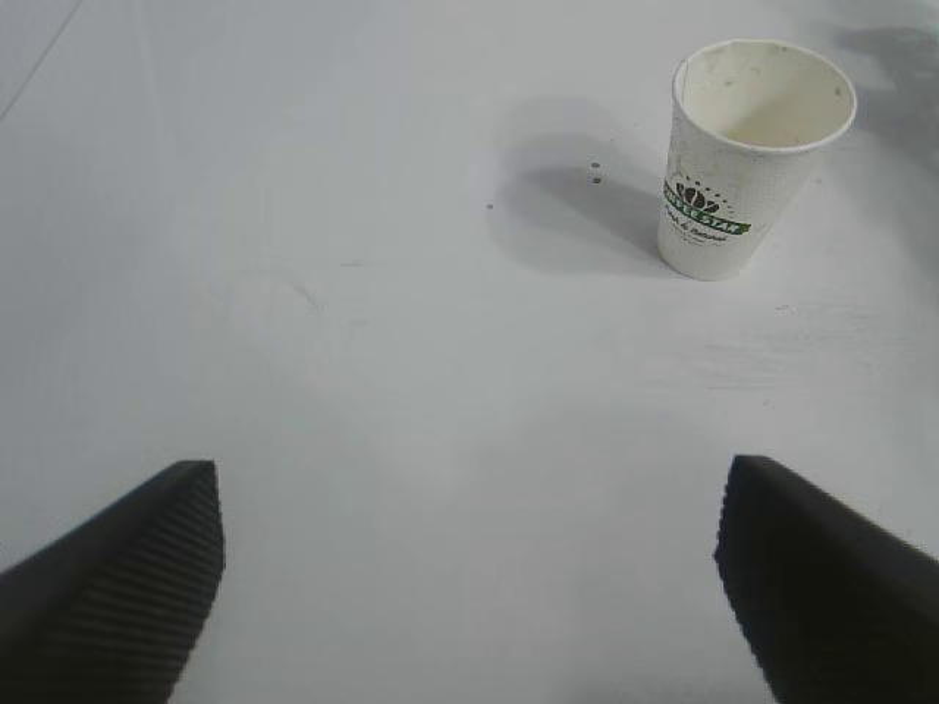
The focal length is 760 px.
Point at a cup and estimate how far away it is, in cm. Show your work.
Pixel: (760, 106)
Edges: (657, 237), (799, 49)
Size in the image = √((799 - 657)² + (237 - 49)²) = 236 px
Real size ≈ 12.2 cm
Depth = focal length · real size / size in the image = 760 · 12.2 / 236 = 39.3 cm
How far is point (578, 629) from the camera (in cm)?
33.8
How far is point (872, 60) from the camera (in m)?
0.563
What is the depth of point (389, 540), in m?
0.361
